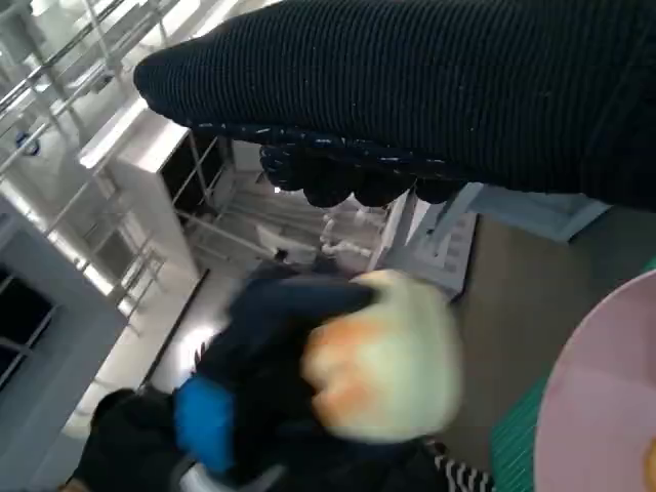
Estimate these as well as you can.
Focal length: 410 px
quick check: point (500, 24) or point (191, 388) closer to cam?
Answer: point (500, 24)
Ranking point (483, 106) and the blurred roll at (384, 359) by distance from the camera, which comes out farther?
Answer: blurred roll at (384, 359)
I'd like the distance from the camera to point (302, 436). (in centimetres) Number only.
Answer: 16.5
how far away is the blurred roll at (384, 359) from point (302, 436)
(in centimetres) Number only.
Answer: 5.1
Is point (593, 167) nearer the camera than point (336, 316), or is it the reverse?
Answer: point (593, 167)
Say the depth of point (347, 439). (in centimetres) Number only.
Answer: 15.3
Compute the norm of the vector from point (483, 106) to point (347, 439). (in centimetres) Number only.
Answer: 12.8
